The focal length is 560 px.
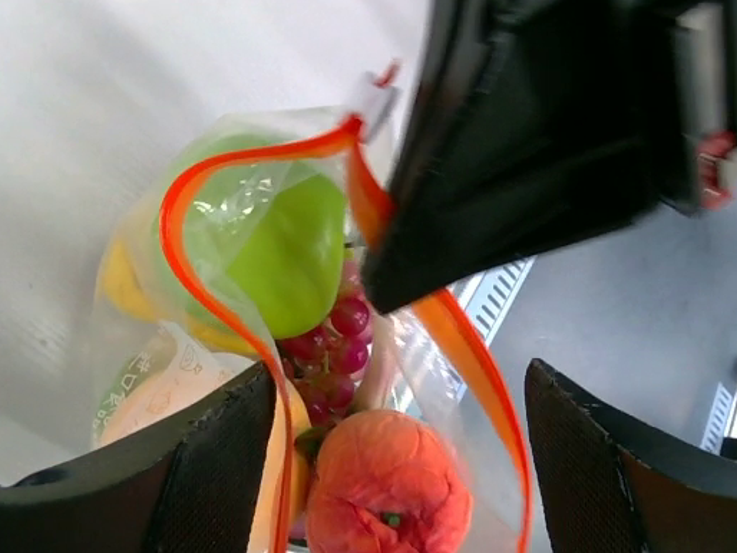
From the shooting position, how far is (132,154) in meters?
0.349

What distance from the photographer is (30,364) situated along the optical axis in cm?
30.5

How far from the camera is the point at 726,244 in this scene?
2.354 feet

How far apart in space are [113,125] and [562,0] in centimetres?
30.5

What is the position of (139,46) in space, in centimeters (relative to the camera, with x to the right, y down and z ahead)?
(-14.1, -14.2, 36.2)

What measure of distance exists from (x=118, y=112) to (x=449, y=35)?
0.280 meters

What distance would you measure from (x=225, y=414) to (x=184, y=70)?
32.1 centimetres

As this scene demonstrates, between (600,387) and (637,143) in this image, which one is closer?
(637,143)

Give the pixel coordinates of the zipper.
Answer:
(479,388)

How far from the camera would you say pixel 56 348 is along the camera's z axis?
0.312 m

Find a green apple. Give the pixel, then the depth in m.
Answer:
(278, 251), 0.206 m

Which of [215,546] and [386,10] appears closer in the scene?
[215,546]

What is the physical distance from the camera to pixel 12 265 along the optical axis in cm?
30.9

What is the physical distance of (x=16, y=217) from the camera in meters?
0.314

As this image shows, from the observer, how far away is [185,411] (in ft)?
0.358

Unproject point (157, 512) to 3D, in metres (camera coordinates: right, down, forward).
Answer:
(-0.030, 0.034, 0.080)

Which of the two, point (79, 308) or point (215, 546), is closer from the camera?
point (215, 546)

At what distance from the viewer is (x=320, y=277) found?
211 mm

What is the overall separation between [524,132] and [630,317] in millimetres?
523
